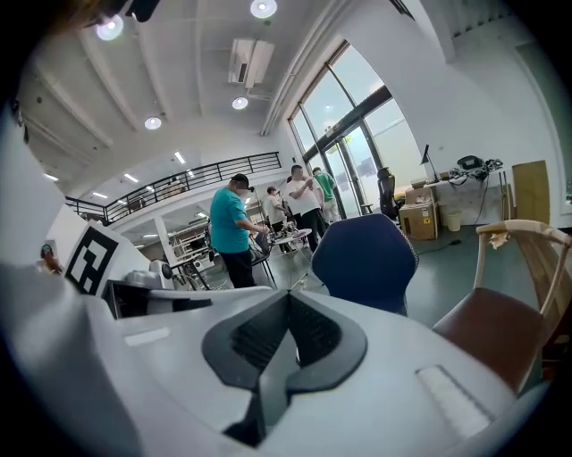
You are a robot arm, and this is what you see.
Q1. From this vantage point, how far off is pixel (401, 169) (feet)? Round it.
A1. 7 feet.

Q2. From this vantage point, how far off is pixel (376, 180) (feet)? Round it.
A2. 9 feet.

Q3. From this vantage point, how far off is pixel (243, 128) (feet)? Round it.
A3. 15 feet.

Q4. From this vantage point, how far off is pixel (351, 185) (feet)? Round it.
A4. 11 feet.

Q5. From this vantage point, how far off is pixel (200, 270) (feet)? Round it.
A5. 12 feet.

